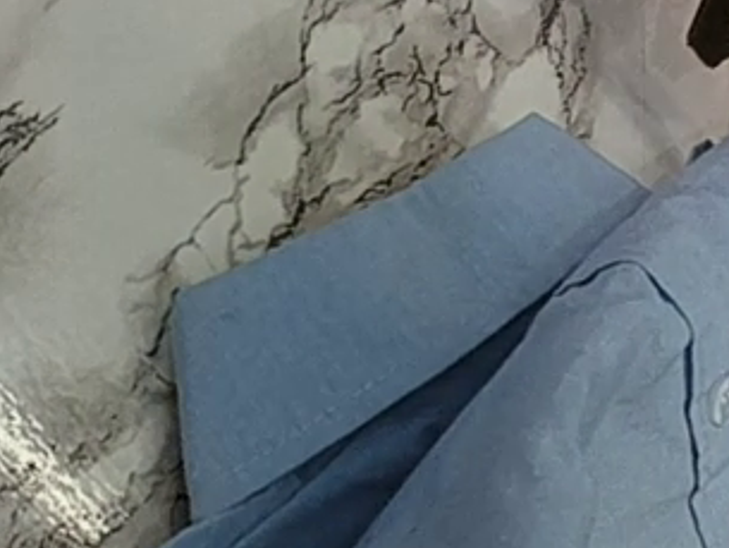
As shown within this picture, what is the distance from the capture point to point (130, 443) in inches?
6.54

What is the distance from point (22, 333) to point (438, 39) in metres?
0.15

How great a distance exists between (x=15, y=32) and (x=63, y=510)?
111 millimetres

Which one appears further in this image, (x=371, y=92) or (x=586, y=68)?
(x=586, y=68)

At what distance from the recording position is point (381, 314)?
0.571ft

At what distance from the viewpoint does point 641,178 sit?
26.8 centimetres

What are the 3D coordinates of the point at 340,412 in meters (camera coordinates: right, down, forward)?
(-0.005, 0.028, 0.159)

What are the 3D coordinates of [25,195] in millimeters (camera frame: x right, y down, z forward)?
(-75, -17, 168)

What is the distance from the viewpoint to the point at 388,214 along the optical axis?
190 mm

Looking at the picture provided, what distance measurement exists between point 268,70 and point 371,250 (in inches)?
2.33

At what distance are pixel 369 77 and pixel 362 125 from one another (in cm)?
1.6

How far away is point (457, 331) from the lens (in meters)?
0.18

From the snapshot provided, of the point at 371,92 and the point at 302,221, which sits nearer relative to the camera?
the point at 302,221

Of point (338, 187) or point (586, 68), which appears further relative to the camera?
point (586, 68)

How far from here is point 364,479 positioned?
0.16m

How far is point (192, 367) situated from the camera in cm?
16.4

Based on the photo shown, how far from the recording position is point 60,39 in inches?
7.09

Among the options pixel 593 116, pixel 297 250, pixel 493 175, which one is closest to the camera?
pixel 297 250

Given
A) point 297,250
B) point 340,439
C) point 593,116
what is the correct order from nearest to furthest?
point 340,439 → point 297,250 → point 593,116

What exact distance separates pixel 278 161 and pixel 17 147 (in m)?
0.07

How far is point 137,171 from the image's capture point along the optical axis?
0.597ft

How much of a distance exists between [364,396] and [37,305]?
0.238 ft

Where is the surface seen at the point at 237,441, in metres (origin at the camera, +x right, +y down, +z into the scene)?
(-0.024, 0.032, 0.153)
